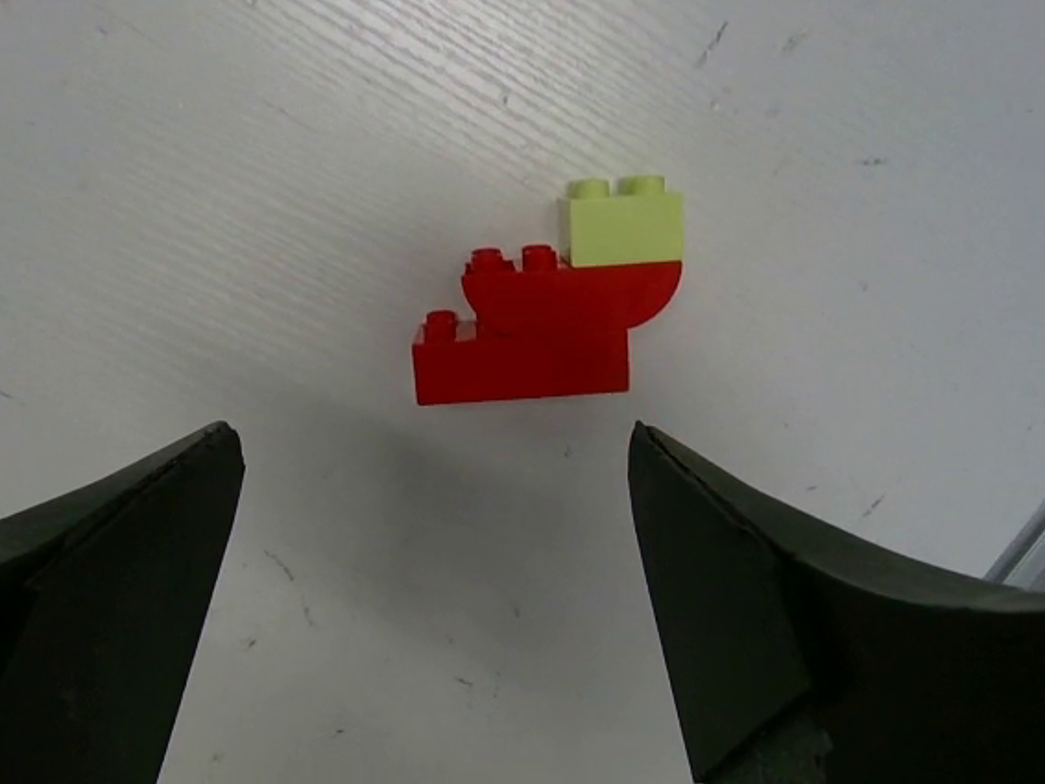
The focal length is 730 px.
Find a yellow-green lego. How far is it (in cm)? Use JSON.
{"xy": [634, 224], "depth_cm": 20.4}
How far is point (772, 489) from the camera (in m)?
0.26
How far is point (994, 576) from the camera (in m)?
0.27
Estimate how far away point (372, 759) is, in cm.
28.9
